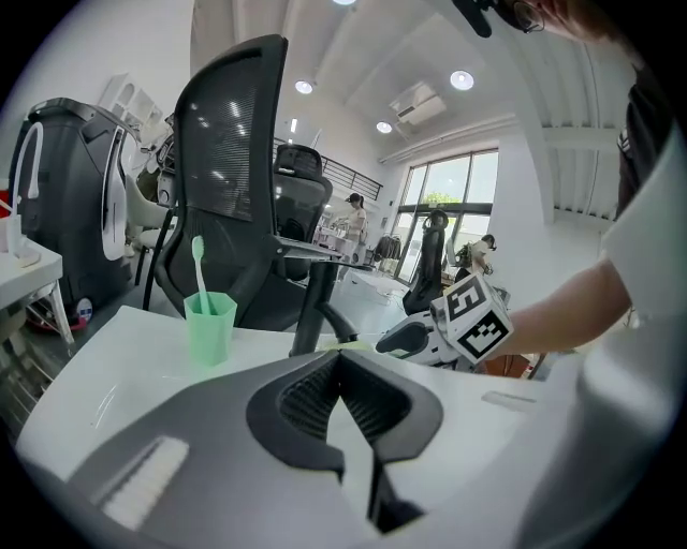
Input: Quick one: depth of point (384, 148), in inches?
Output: 210.2 in.
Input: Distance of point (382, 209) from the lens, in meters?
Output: 5.886 m.
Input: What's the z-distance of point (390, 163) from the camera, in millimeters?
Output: 5623 mm.
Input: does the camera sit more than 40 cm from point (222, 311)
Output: Nope.
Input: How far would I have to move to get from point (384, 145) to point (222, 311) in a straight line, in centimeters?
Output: 736.3 cm.
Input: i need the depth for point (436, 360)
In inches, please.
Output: 7.1 in.
